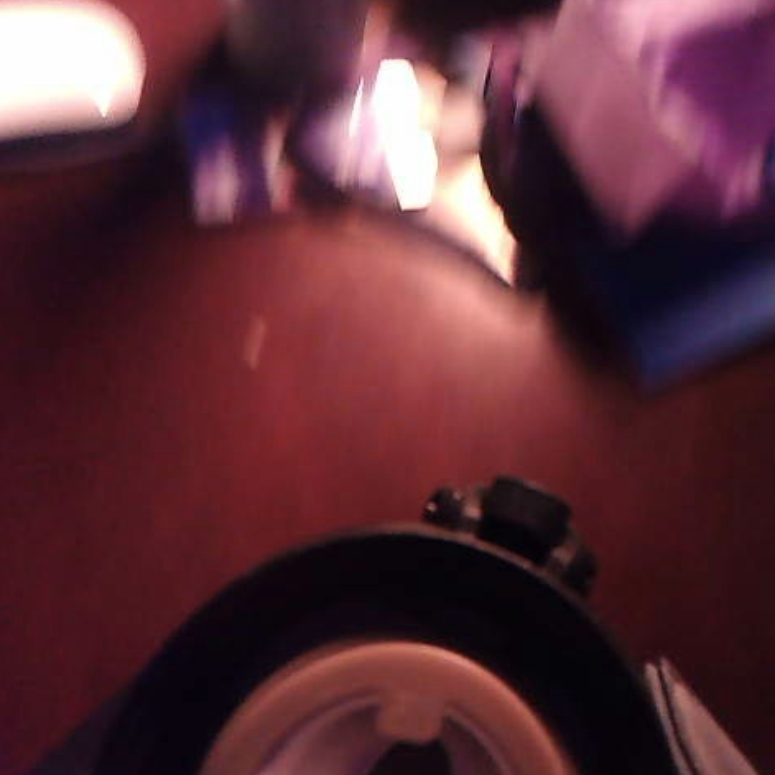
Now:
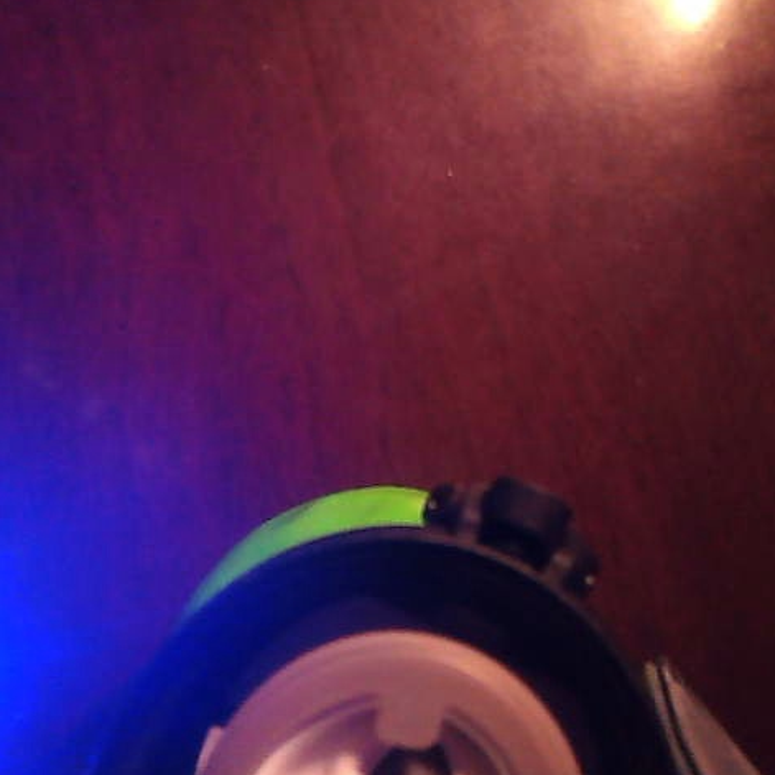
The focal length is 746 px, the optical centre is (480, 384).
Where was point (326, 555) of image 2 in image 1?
on the gripper
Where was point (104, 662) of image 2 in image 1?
out of view
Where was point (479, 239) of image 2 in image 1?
hidden
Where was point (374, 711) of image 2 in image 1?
moved
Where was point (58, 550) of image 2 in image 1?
out of view
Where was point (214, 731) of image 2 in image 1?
on the gripper
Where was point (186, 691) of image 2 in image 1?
on the gripper
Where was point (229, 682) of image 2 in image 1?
on the gripper
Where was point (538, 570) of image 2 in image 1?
on the gripper
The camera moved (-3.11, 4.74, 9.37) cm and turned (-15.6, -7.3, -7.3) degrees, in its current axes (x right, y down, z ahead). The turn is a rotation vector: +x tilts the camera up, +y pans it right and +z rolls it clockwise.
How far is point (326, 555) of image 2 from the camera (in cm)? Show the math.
In image 1: it moves with the camera, so can't triangulate
Estimated depth ≈ 7.9 cm
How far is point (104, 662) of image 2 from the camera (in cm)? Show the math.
In image 1: out of view, so can't triangulate
Estimated depth ≈ 17.7 cm
